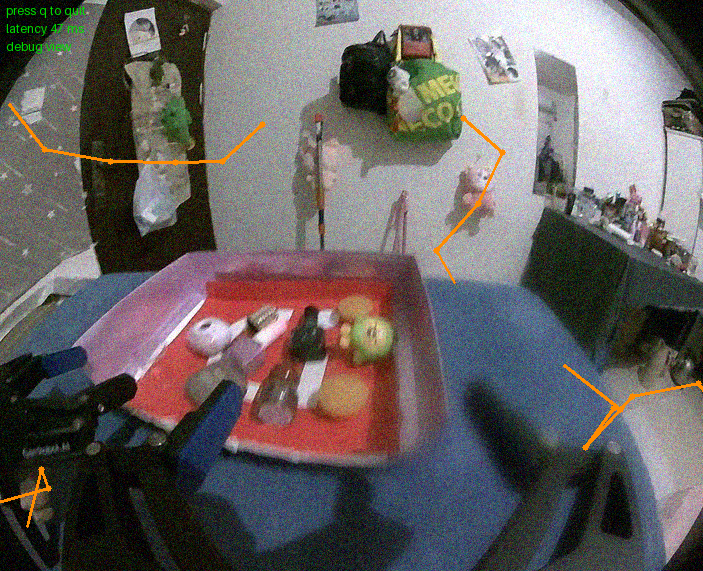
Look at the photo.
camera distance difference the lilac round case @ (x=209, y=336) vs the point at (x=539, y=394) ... 5 cm
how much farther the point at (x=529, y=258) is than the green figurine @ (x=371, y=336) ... 103 cm
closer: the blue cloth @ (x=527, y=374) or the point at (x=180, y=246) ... the blue cloth @ (x=527, y=374)
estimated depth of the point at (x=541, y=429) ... 17 cm
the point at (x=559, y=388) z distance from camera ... 20 cm
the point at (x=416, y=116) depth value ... 87 cm
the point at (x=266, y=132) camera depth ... 109 cm
